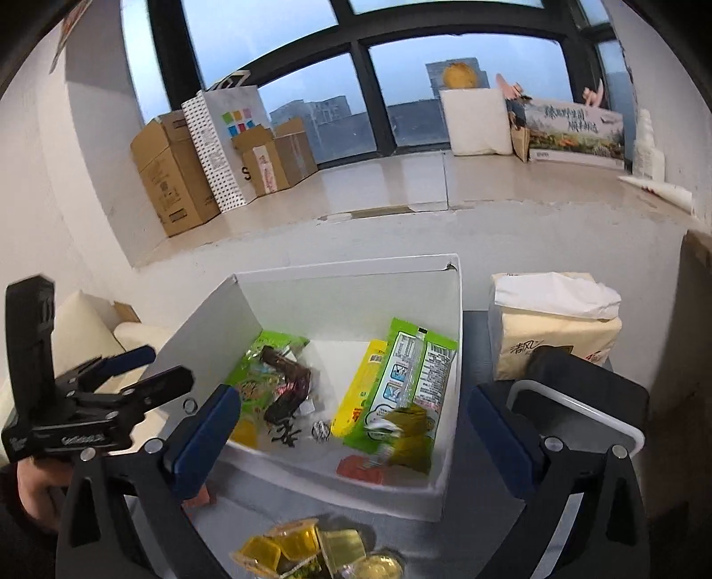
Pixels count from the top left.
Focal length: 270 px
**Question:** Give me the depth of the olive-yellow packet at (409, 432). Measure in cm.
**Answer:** Roughly 20.9 cm.

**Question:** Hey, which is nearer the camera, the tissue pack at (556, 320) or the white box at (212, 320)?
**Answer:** The tissue pack sits closer.

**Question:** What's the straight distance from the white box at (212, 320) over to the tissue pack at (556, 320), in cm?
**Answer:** 37.3 cm

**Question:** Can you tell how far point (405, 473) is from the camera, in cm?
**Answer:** Estimated at 20.1 cm.

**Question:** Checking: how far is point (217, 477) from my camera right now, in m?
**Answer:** 0.233 m from the camera.

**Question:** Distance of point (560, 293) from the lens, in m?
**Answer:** Somewhere near 0.179 m.

